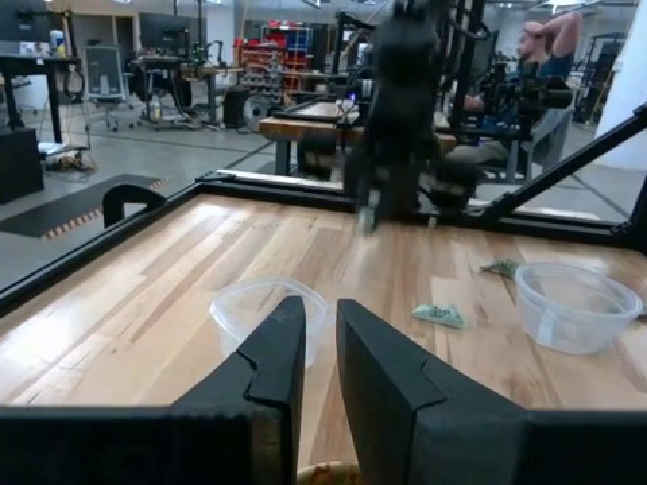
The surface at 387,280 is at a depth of 0.548 m.
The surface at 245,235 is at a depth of 0.645 m.
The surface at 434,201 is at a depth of 0.515 m.
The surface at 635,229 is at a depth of 0.706 m.
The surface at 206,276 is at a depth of 0.515 m.
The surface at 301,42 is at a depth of 4.459 m.
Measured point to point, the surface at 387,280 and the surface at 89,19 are 5.221 m apart.
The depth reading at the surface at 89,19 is 4.405 m.
